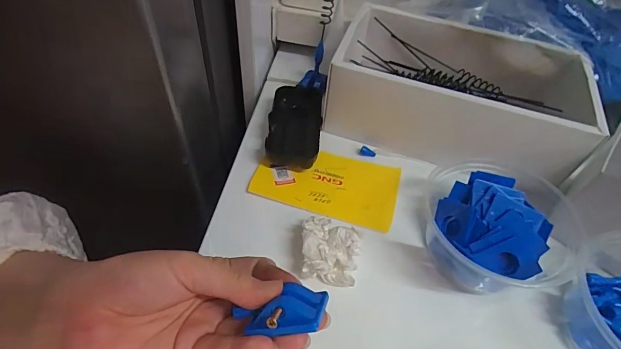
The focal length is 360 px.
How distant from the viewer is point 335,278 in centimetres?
28.4

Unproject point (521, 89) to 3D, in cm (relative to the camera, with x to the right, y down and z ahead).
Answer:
(24.4, -9.9, 41.8)

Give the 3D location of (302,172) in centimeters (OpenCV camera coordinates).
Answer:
(-0.7, -0.2, 35.7)

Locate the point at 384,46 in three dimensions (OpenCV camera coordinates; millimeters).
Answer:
(88, -151, 427)

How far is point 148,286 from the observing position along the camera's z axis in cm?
20.5

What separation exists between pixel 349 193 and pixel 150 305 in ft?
0.66

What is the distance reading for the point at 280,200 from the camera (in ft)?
1.12

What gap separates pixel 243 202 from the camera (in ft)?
1.10

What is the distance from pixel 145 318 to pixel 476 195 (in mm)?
259

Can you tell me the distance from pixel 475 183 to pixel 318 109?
6.92 inches

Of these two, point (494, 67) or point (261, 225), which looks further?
point (494, 67)

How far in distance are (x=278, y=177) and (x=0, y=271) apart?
0.22 metres

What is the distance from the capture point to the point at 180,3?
39.2cm

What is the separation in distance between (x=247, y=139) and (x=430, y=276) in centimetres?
21.9

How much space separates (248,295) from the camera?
21.0cm

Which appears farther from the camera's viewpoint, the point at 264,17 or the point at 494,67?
the point at 264,17

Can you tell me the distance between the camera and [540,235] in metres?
0.28

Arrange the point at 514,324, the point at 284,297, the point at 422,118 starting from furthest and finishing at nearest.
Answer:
1. the point at 422,118
2. the point at 514,324
3. the point at 284,297

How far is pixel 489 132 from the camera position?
329mm

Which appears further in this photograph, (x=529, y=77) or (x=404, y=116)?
(x=529, y=77)

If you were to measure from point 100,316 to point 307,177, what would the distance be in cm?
20.8

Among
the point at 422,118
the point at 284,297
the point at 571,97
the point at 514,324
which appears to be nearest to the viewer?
the point at 284,297

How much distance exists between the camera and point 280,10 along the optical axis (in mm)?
447
